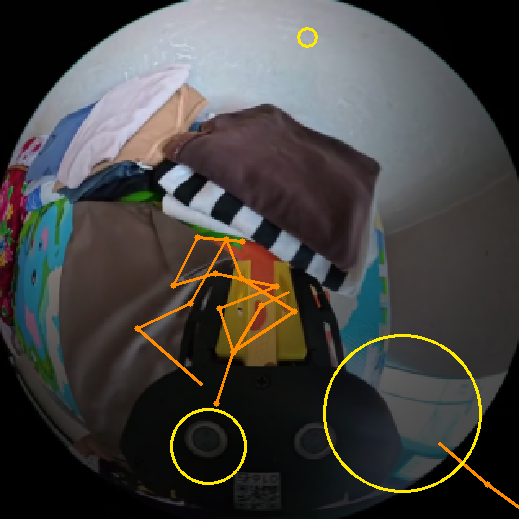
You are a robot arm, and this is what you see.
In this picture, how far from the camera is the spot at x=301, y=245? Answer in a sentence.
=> I'd say 10.6 inches.
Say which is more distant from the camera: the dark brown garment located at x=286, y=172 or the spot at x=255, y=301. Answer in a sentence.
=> The farther one is the spot at x=255, y=301.
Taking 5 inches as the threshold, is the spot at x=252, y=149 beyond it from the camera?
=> yes
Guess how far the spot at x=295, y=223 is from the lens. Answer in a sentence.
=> The spot at x=295, y=223 sits about 9.4 inches away.
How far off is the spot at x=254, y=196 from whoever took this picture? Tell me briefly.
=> 9.2 inches or so.
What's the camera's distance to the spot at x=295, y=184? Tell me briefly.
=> Around 9.4 inches.
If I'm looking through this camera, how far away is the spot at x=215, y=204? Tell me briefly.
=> Roughly 9.4 inches from the viewpoint.
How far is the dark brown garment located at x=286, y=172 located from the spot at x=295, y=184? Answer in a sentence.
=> It comes to 1.2 inches.
